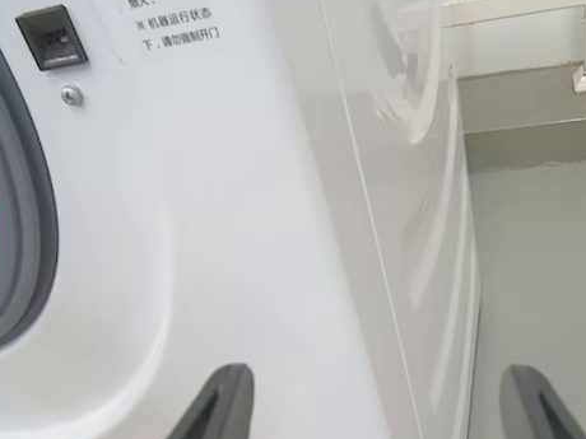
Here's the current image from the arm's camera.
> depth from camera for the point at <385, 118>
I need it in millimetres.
326 mm.
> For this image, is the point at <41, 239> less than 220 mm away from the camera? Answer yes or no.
No.
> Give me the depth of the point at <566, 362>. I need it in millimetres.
619 mm.
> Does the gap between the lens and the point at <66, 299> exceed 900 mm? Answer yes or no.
No.
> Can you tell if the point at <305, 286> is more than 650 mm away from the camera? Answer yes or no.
No.
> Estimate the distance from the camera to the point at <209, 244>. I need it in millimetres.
268 mm.
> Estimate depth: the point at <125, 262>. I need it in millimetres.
314 mm.
